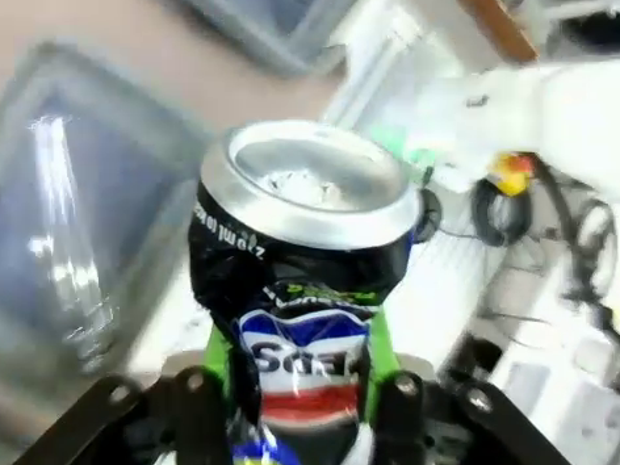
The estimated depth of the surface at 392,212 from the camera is 10.8 centimeters.
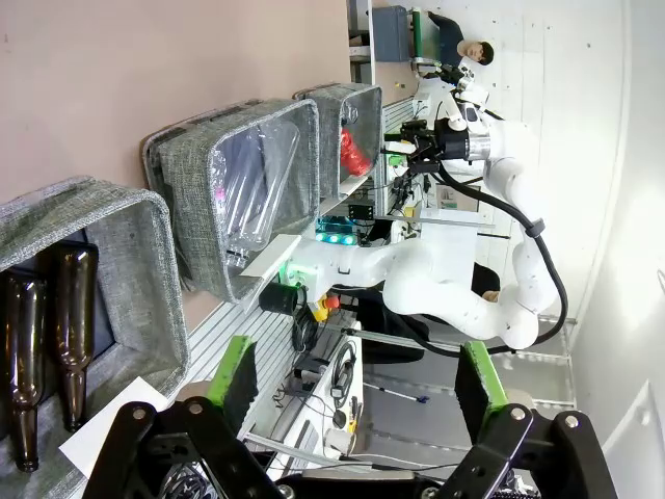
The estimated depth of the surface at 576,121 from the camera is 258.0 centimeters.
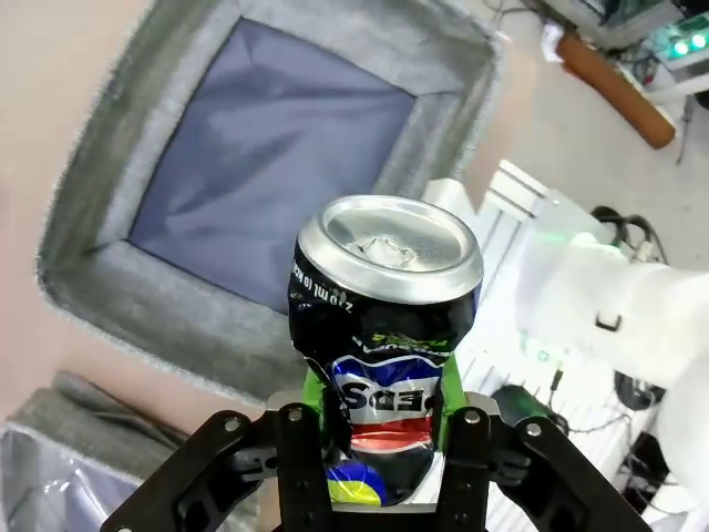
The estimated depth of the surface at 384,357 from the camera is 10.7 centimeters.
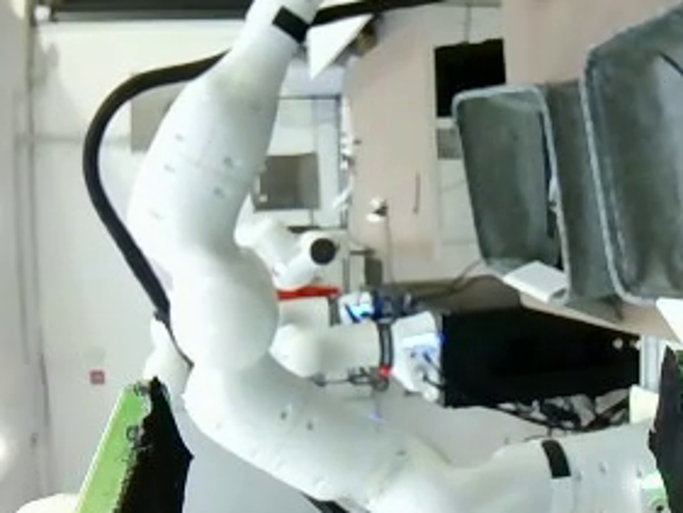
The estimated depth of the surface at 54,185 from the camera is 515.4 centimeters.
